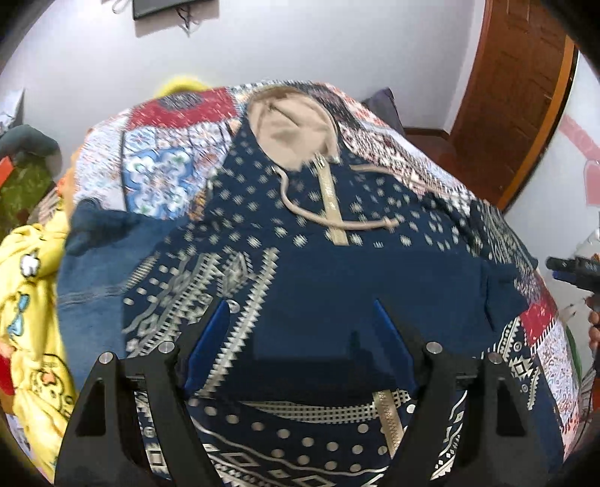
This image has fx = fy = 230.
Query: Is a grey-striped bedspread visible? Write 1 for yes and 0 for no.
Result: 0
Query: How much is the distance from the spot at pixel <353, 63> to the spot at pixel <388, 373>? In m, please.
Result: 1.436
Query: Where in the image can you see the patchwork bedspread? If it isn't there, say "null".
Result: <157, 172>
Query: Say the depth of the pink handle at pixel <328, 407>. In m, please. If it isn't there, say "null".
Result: null
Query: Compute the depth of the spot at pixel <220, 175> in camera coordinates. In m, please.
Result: 0.274
